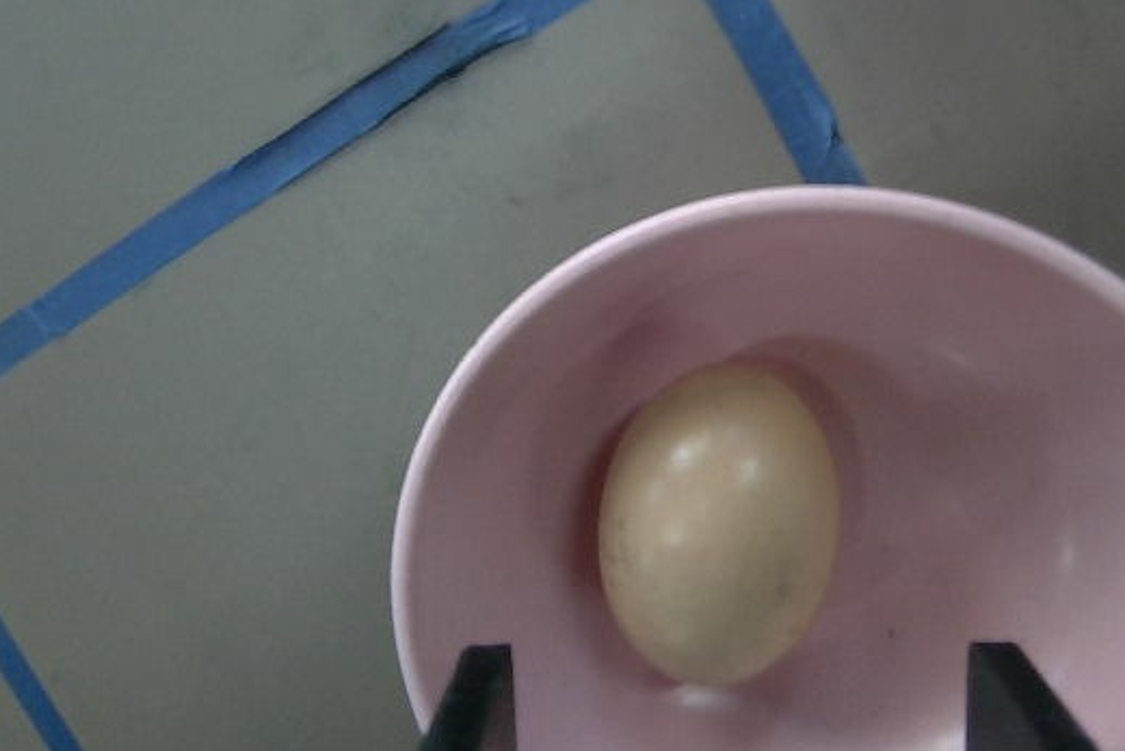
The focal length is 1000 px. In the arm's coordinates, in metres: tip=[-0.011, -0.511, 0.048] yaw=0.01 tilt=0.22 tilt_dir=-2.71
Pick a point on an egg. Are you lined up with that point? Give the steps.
Egg: pixel (719, 501)
Going straight down, the gripper lands at: (745, 653)
Error right in the picture ≈ -0.005 m
Error up in the picture ≈ 0.026 m
Picture right, in the arm's axes = (cos(yaw), sin(yaw)) = (cos(0.01), sin(0.01)) = (1.000, 0.010)
Picture up, in the arm's axes = (-sin(yaw), cos(yaw)) = (-0.010, 1.000)
Move = error right × picture right + error up × picture up = -0.005 × (1.000, 0.010) + 0.026 × (-0.010, 1.000) = (-0.005, 0.026) m
Goal = tip + move = (-0.011, -0.511) + (-0.005, 0.026) = (-0.016, -0.485) m
Length of the move = √((-0.005)² + 0.026²) = 0.026 m
Lined up (within 0.02 m)? 0.026 ≥ 0.02, so no
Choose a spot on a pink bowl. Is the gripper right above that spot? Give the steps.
Pink bowl: pixel (1069, 490)
Going straight down, the gripper lands at: (745, 653)
Error right in the picture ≈ 0.054 m
Error up in the picture ≈ 0.027 m
Picture right, in the arm's axes = (cos(yaw), sin(yaw)) = (cos(0.01), sin(0.01)) = (1.000, 0.010)
Picture up, in the arm's axes = (-sin(yaw), cos(yaw)) = (-0.010, 1.000)
Move = error right × picture right + error up × picture up = 0.054 × (1.000, 0.010) + 0.027 × (-0.010, 1.000) = (0.054, 0.028) m
Goal = tip + move = (-0.011, -0.511) + (0.054, 0.028) = (0.043, -0.483) m
Length of the move = √(0.054² + 0.028²) = 0.061 m
Lined up (within 0.02 m)? 0.061 ≥ 0.02, so no
